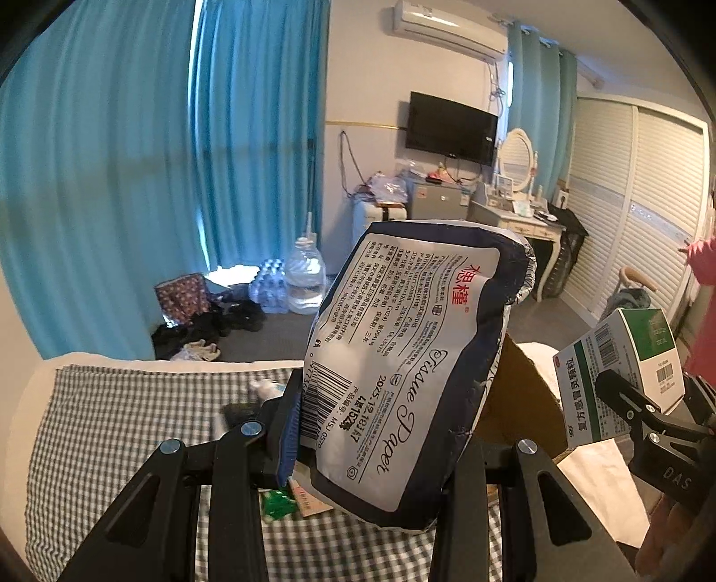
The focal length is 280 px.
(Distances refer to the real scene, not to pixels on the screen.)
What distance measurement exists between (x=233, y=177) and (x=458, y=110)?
168.0 centimetres

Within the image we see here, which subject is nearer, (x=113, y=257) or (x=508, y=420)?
(x=508, y=420)

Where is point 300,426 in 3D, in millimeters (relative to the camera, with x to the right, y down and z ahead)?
(-17, 43, 91)

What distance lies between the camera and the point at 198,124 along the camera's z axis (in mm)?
1381

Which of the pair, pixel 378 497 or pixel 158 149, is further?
pixel 158 149

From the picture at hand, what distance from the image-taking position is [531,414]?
1.177ft

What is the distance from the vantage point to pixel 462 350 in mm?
76

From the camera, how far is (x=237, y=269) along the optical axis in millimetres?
2082

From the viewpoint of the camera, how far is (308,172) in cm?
176.3

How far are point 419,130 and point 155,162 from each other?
65.53 inches

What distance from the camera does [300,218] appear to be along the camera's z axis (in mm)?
1936

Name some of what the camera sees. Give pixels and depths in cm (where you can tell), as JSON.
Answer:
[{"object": "tissue pack", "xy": [403, 358], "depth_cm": 8.5}, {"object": "green scrap", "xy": [278, 504], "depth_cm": 30.1}, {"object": "flat card", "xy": [309, 499]}, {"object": "checked cloth", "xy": [134, 403], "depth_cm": 40.8}]

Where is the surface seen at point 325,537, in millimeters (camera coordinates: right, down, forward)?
(-31, 320, 282)

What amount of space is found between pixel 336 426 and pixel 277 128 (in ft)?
6.54

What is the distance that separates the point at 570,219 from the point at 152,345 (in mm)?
3132

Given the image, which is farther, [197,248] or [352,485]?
[197,248]

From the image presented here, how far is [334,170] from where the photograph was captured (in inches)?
68.31

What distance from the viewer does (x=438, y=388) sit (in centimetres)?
7.4
